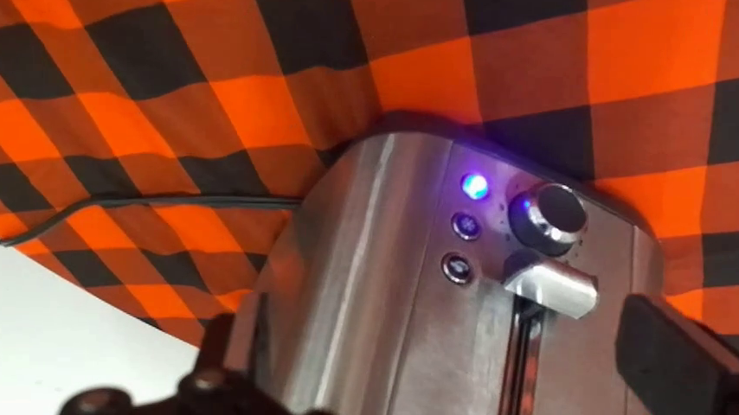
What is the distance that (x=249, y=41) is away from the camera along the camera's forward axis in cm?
25.5

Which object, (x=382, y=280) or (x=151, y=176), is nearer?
(x=382, y=280)

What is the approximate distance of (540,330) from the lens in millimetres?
210

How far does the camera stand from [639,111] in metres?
0.240

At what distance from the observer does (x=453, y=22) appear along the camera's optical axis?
231 millimetres

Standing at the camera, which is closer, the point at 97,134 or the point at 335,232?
the point at 335,232

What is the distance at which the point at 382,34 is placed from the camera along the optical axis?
0.786 ft

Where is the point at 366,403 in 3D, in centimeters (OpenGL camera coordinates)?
(-0.1, -5.6, -17.9)

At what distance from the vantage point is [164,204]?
341mm

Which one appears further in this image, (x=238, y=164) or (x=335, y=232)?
(x=238, y=164)

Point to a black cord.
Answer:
(181, 201)

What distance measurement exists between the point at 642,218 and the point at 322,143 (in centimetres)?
13.7

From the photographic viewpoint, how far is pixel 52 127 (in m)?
0.320

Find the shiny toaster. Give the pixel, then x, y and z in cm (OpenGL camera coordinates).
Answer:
[345,277], at (-0.8, -2.3, -20.4)

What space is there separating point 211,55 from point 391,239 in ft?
0.383

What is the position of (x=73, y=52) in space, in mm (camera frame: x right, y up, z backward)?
(-132, 69, -280)

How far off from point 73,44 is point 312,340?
181 millimetres

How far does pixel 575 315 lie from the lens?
0.210 m

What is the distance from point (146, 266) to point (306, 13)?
228 mm
